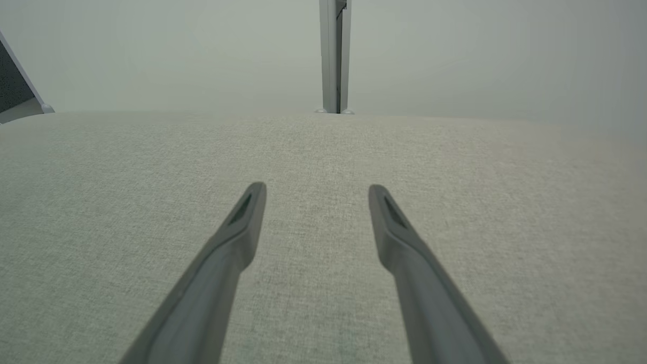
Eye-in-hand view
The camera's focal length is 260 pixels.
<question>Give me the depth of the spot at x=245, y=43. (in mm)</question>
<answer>604 mm</answer>
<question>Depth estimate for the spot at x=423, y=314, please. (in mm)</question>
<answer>62 mm</answer>
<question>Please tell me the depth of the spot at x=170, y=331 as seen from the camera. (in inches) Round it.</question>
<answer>2 in</answer>
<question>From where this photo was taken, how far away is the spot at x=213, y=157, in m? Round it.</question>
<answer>0.28 m</answer>
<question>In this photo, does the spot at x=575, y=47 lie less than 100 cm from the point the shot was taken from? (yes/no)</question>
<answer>yes</answer>
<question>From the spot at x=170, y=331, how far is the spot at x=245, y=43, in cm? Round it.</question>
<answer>67 cm</answer>
